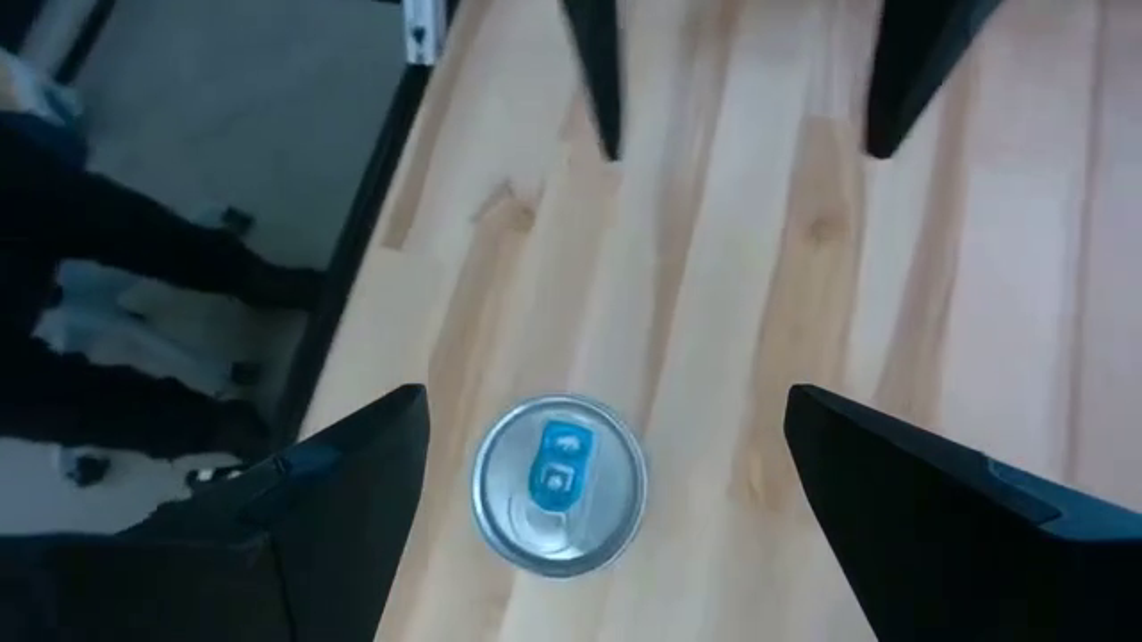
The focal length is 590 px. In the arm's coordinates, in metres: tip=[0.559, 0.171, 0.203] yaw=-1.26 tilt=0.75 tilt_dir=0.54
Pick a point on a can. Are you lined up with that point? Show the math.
Can: pixel (561, 462)
Where the gripper would land if lowered vertically: (652, 460)
Gap right in the image ≈ -0.025 m
Gap up in the image ≈ 0.000 m
Image right, in the arm's axes = (cos(yaw), sin(yaw)) = (cos(-1.26), sin(-1.26)) = (0.306, -0.952)
Image up, in the arm's axes = (-sin(yaw), cos(yaw)) = (0.952, 0.306)
Move = gap right × image right + gap up × image up = -0.025 × (0.306, -0.952) + 0.000 × (0.952, 0.306) = (-0.008, 0.024) m
Goal = tip + move = (0.559, 0.171) + (-0.008, 0.024) = (0.551, 0.195) m
Distance to move = √((-0.008)² + 0.024²) = 0.025 m
Lined up (within 0.02 m)? 0.025 ≥ 0.02, so no
